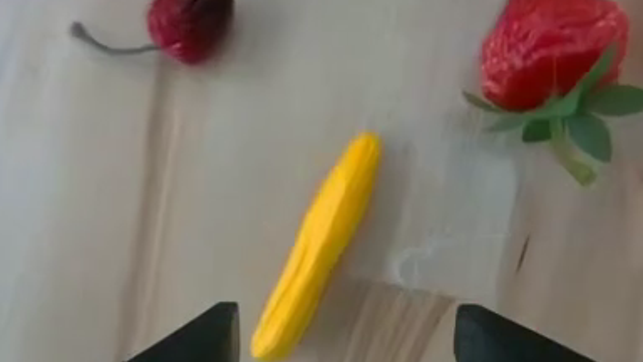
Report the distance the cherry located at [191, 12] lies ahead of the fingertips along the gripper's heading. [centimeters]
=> 5 cm ahead.
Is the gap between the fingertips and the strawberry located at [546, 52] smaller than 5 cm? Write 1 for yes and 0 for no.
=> 0
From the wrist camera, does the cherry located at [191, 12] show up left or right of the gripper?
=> Left for the cherry located at [191, 12].
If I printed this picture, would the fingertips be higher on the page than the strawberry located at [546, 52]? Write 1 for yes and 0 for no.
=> 0.
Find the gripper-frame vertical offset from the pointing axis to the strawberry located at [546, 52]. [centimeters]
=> Go 5 cm up.
